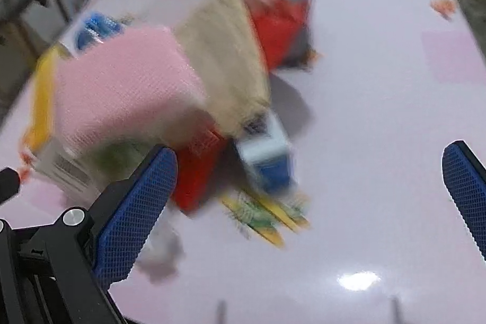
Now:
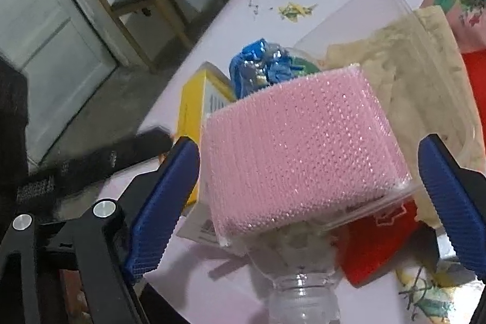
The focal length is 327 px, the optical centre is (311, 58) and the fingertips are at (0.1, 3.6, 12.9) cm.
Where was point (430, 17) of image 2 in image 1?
out of view
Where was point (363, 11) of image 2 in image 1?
out of view
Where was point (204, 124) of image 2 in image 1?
[52, 74]
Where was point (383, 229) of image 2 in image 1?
[199, 155]
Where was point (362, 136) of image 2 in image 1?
[167, 65]
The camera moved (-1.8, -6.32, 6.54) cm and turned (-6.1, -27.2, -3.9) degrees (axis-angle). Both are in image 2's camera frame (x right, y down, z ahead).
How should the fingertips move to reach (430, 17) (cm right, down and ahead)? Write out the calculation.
In image 1: out of view, so can't triangulate
Depth ≈ 23.2 cm
Right of the camera ≈ 8.9 cm
Down from the camera ≈ -3.1 cm
From the fingertips = (right, down, depth) - fingertips = (8.9, -3.1, 23.2) - (0.1, 3.6, 12.9) = (8.8, -6.7, 10.3) cm
Would closing now pinch that exact spot? no
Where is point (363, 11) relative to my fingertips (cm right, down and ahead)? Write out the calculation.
In image 1: out of view, so can't triangulate
Depth ≈ 24.2 cm
Right of the camera = (x - centre x) × depth / focal length = (363 - 311) × 24.2 / 327 = 3.8 cm
Down from the camera = (y - centre y) × depth / focal length = (11 - 58) × 24.2 / 327 = -3.5 cm
From the fingertips = (right, down, depth) - fingertips = (3.8, -3.5, 24.2) - (0.1, 3.6, 12.9) = (3.7, -7.1, 11.3) cm
Would closing now pinch that exact spot? no
